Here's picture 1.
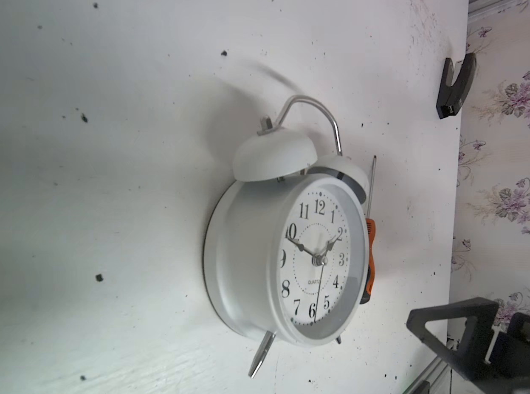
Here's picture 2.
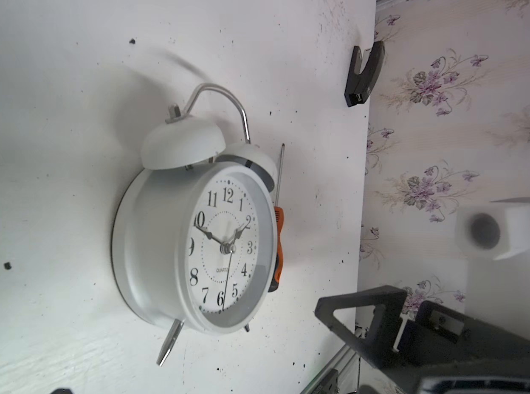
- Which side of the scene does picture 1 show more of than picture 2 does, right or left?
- Left
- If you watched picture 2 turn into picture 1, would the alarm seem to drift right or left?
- Right
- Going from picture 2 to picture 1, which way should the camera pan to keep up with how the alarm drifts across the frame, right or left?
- Right
